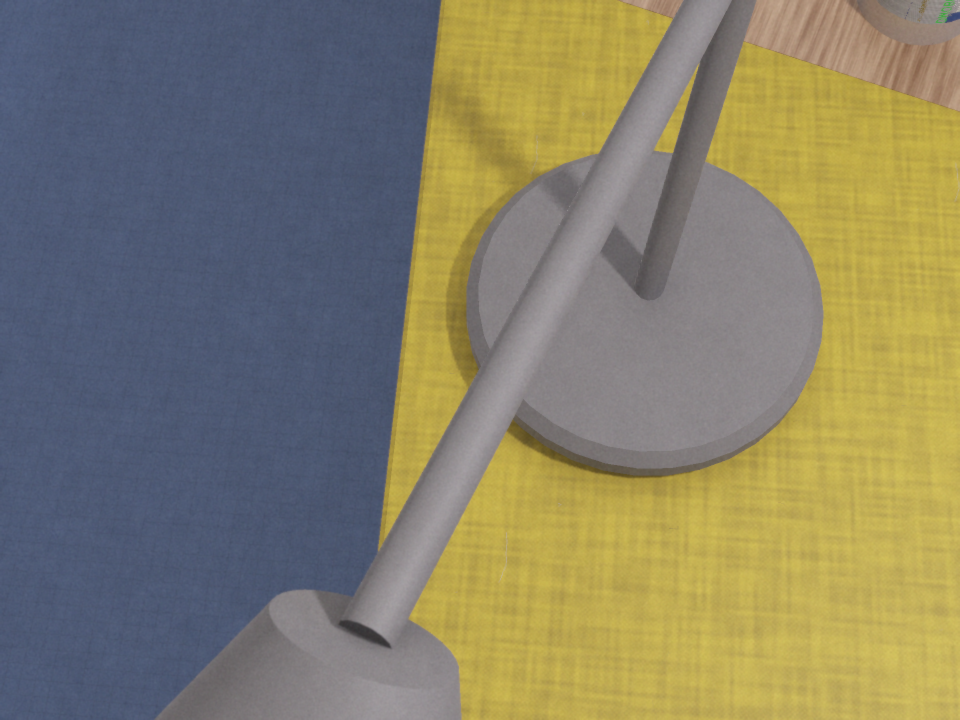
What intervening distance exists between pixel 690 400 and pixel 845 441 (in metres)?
0.065

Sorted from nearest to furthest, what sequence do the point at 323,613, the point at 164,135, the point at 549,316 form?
the point at 323,613, the point at 549,316, the point at 164,135

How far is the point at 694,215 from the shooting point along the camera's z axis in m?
0.571

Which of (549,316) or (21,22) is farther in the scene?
(21,22)

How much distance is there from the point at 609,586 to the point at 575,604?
0.048ft

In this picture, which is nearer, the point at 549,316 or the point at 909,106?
the point at 549,316

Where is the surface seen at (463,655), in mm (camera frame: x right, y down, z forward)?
(-6, 108, 516)

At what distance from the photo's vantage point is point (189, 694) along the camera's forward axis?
276mm

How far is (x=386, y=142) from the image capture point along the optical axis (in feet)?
4.646

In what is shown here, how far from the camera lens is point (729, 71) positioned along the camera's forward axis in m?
0.472

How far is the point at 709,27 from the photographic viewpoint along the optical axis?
0.378 m

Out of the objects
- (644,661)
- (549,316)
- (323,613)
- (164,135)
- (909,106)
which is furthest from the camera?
(164,135)

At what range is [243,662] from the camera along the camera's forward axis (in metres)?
0.268

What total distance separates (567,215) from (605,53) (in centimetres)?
30.7

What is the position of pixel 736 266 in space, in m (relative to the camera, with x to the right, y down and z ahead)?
(0.102, -0.037, 0.561)

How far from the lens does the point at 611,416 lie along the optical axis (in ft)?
1.755

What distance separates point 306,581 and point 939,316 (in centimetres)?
76.9

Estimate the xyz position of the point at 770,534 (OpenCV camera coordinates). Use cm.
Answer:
(11.0, 6.6, 53.4)

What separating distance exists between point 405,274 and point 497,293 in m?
0.803

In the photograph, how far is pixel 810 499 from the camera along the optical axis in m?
0.539

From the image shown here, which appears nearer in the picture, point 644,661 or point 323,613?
point 323,613

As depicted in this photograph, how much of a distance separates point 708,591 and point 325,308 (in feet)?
2.814

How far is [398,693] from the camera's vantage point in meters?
0.262
